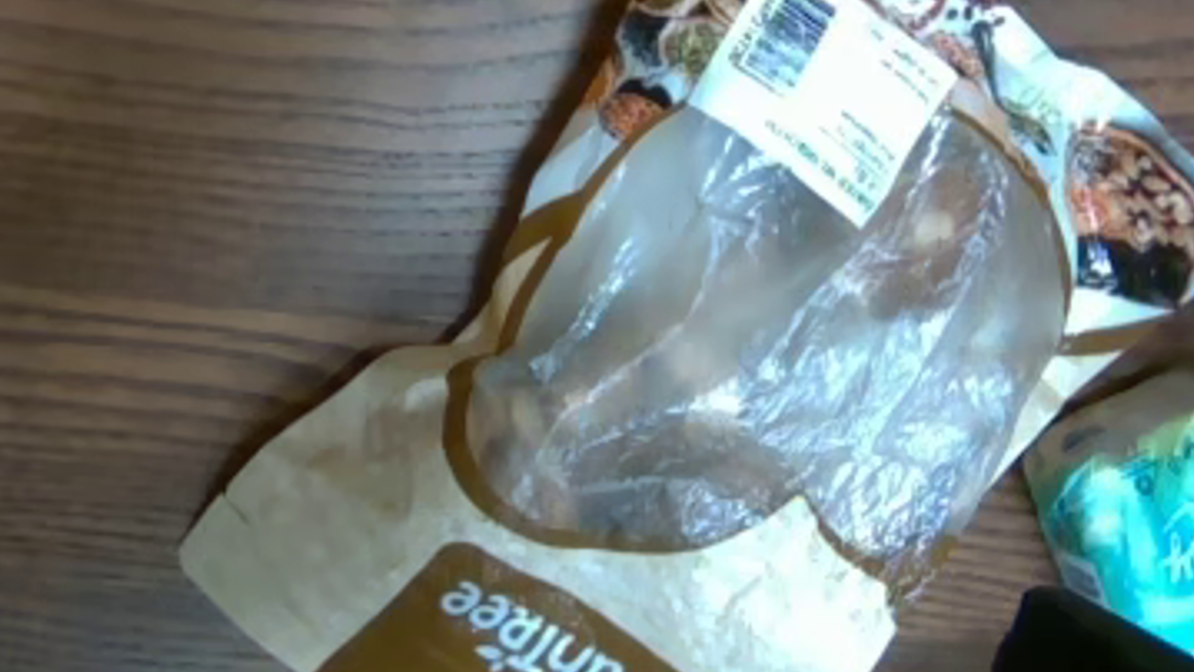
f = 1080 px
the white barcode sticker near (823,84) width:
1.8 inches
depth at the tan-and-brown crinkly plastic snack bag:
8.8 inches
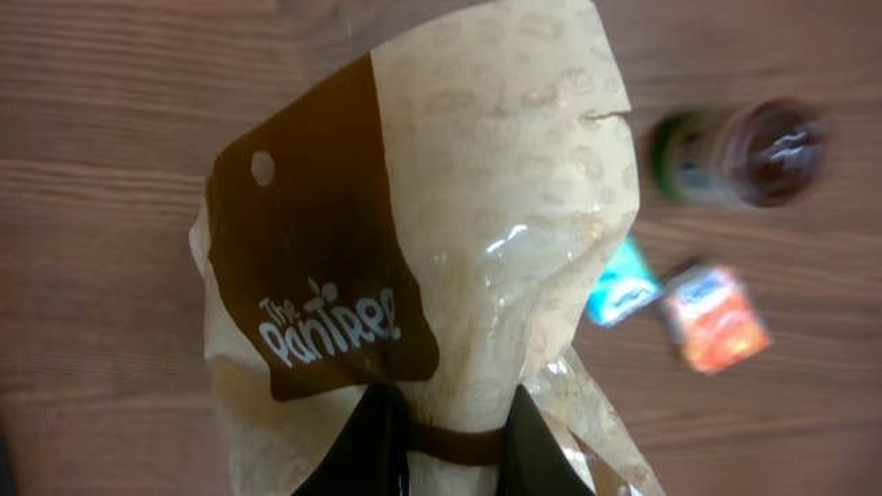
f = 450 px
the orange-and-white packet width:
2.4 inches
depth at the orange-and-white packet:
13.3 inches
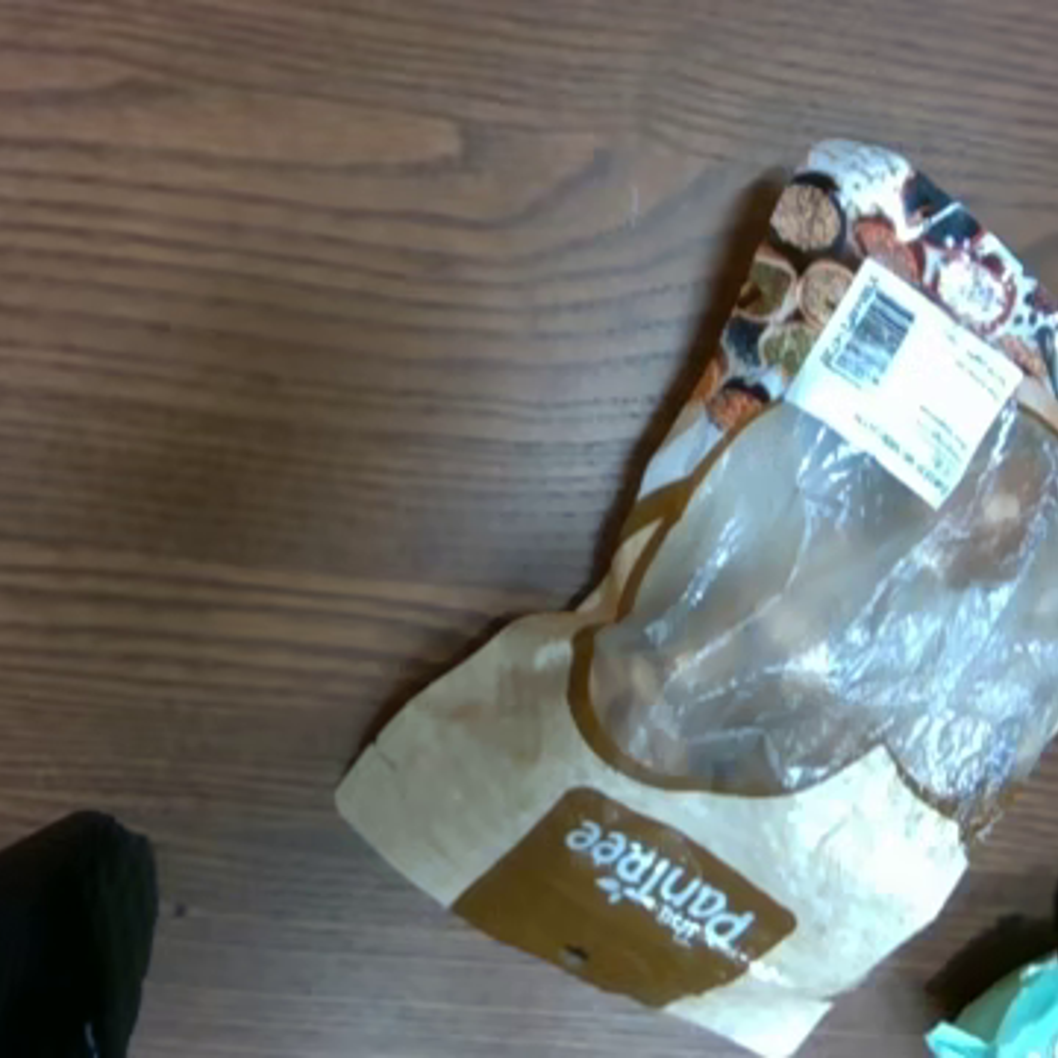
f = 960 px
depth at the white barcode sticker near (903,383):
8.7 inches
